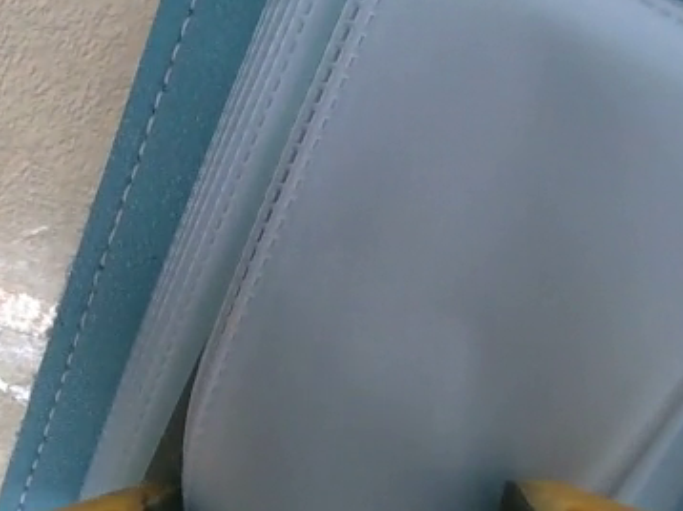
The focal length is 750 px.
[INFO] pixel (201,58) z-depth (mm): 83
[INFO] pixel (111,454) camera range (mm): 96
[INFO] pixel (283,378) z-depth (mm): 87
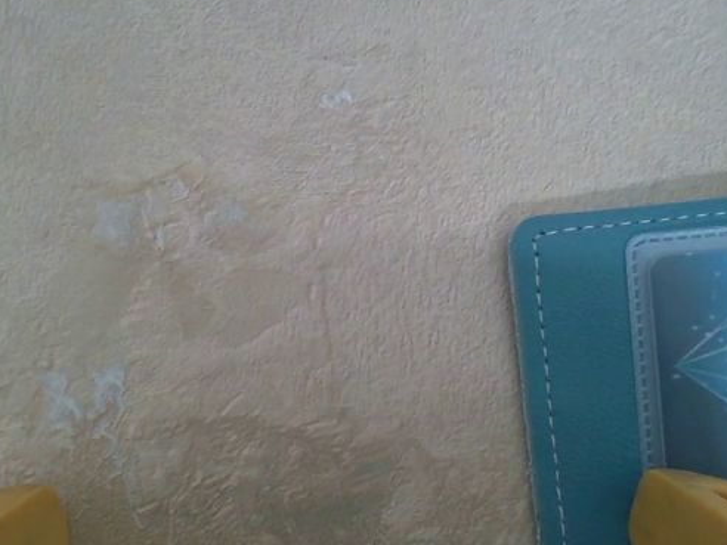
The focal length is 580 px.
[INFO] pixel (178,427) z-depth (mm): 95
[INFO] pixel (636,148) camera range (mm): 105
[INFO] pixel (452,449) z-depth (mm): 98
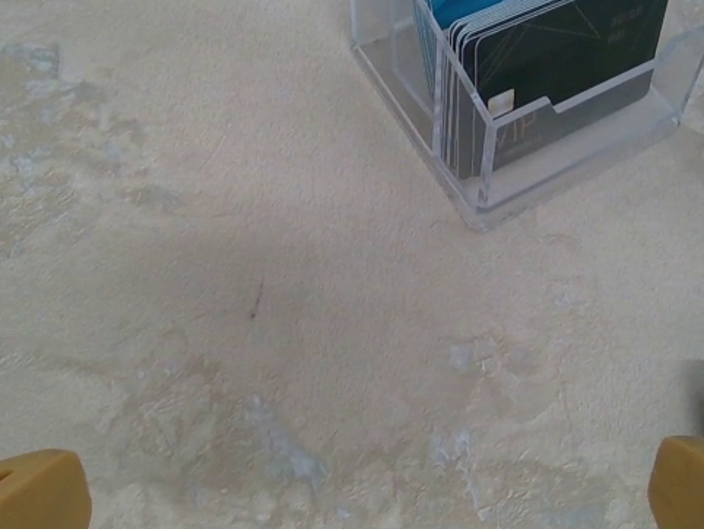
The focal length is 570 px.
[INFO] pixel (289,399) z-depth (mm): 187
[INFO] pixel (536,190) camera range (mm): 214
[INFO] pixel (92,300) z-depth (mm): 193
